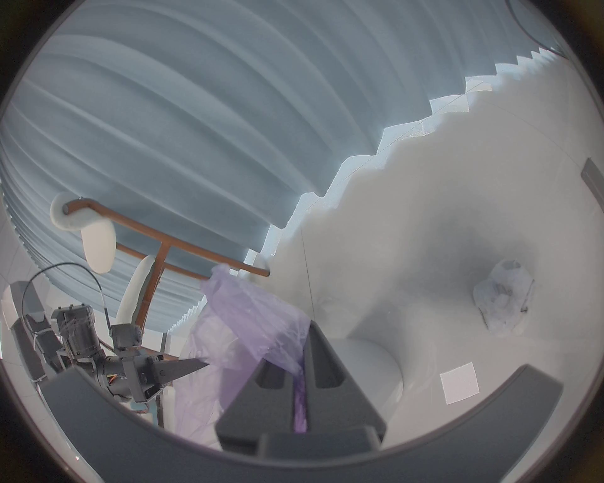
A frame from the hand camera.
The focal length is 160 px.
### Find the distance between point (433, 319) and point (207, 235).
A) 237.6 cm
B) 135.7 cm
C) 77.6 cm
C) 77.6 cm

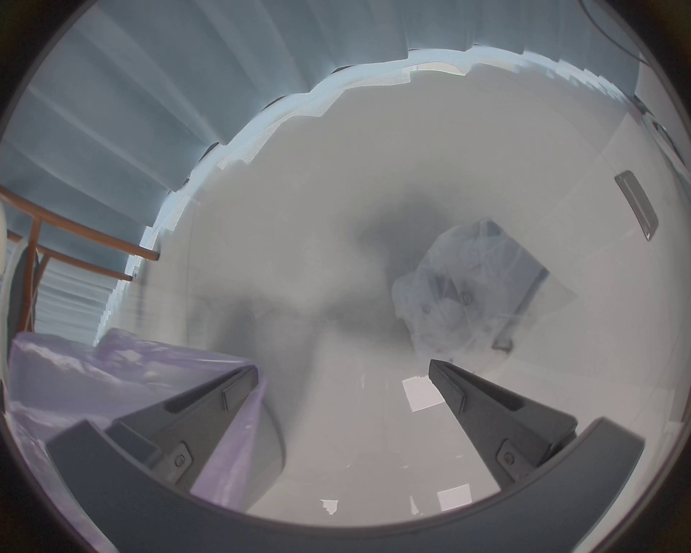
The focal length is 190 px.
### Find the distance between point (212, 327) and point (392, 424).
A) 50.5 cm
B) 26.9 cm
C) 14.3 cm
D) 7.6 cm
B) 26.9 cm

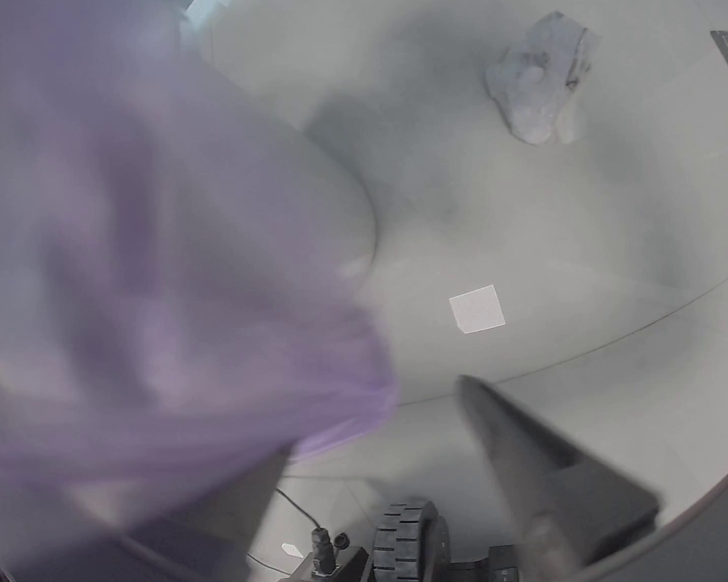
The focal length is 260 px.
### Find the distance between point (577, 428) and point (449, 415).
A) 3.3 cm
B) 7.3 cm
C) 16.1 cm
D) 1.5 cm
C) 16.1 cm

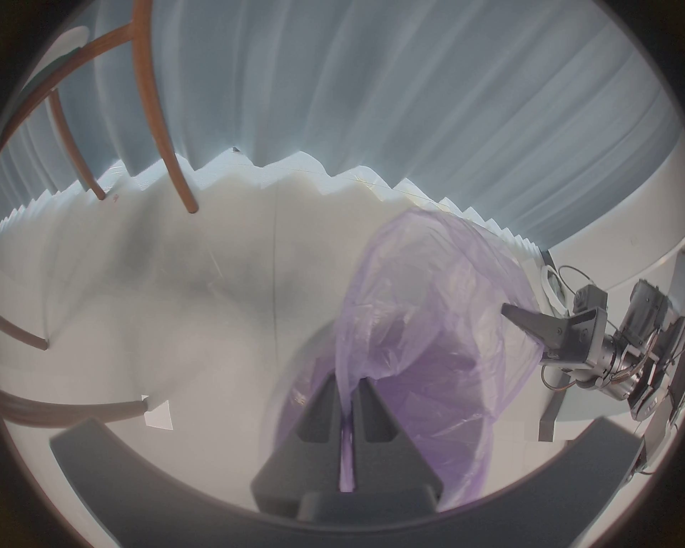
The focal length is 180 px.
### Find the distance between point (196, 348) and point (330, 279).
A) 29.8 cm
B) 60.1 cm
A) 29.8 cm

